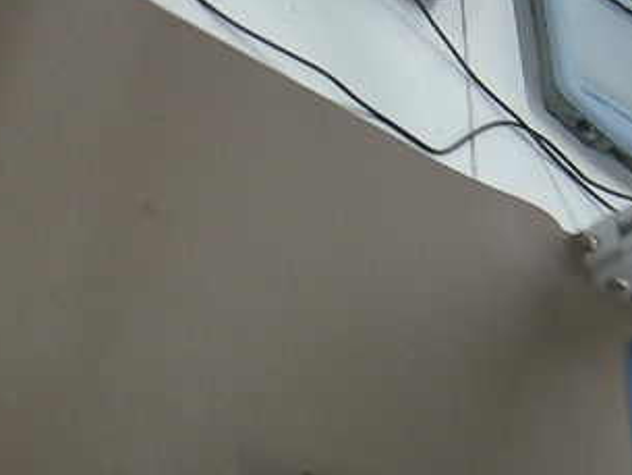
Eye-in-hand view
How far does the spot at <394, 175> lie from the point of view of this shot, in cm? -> 47.3 cm
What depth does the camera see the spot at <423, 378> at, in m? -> 0.411 m
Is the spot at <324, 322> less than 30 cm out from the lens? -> Nope
